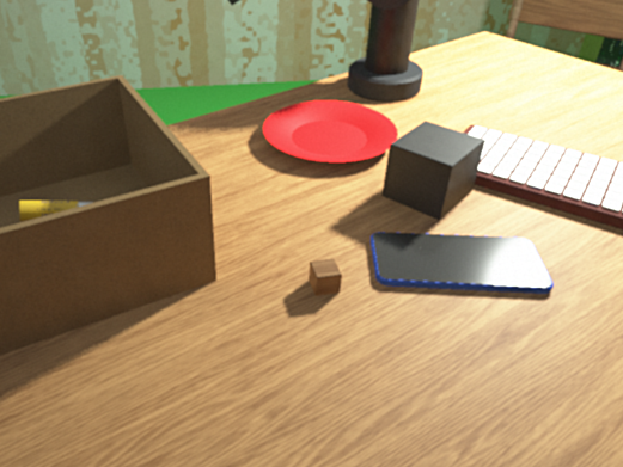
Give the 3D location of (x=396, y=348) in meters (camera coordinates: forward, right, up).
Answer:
(0.482, 0.069, -0.096)

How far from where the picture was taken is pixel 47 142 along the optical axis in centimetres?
61.4

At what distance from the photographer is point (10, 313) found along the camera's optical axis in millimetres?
423

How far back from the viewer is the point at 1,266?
397 mm

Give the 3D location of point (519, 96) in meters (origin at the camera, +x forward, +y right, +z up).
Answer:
(0.911, 0.319, 0.215)

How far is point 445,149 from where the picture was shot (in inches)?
24.29

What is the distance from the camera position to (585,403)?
0.454m

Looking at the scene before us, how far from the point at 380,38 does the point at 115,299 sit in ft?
1.899

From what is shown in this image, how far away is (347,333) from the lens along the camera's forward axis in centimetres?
49.0

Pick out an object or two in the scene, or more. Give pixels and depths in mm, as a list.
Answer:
- box (432, 169): 606 mm
- plate (330, 130): 785 mm
- block (324, 277): 512 mm

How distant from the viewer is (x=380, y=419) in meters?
0.425

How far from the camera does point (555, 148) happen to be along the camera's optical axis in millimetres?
741
